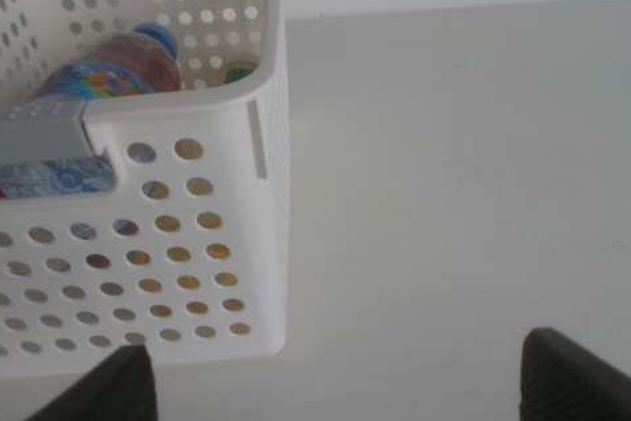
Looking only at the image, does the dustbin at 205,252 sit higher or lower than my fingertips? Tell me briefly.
In the image, the dustbin at 205,252 appears higher than the fingertips.
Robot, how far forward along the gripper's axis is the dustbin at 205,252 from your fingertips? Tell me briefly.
Close to 12.2 centimetres.
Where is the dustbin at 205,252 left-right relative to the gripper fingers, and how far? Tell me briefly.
Approximately 5.2 centimetres to the left.
